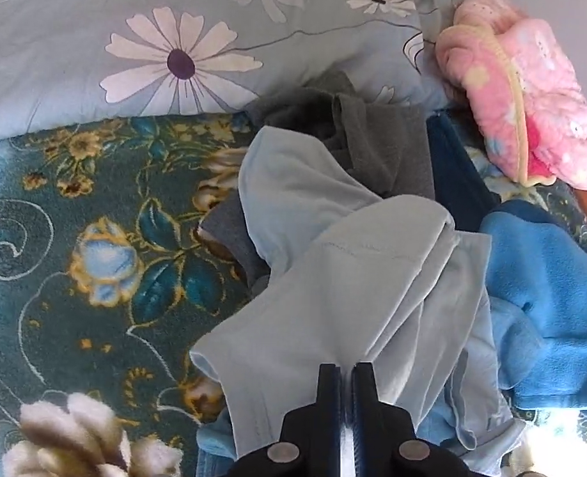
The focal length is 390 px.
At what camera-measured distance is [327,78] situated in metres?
0.429

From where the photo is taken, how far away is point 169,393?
277mm

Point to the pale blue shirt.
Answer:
(373,282)

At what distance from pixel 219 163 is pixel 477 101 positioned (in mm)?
340

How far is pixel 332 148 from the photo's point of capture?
335 millimetres

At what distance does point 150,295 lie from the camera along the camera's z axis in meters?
0.316

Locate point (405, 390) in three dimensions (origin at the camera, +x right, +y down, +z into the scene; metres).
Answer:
(0.063, 0.087, 0.206)

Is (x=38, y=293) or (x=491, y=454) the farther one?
(x=38, y=293)

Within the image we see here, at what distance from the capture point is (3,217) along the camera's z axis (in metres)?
0.321

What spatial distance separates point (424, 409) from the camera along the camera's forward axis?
20.7 cm

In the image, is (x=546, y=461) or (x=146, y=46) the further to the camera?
(x=146, y=46)

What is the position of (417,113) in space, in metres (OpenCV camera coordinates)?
(0.122, -0.129, 0.371)

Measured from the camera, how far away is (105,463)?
0.773ft

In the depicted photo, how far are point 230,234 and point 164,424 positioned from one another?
0.537 ft

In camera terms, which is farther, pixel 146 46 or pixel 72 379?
pixel 146 46

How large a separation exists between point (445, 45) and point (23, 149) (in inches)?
22.04

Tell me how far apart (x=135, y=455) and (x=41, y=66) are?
42.3 centimetres

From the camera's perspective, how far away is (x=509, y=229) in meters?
0.341
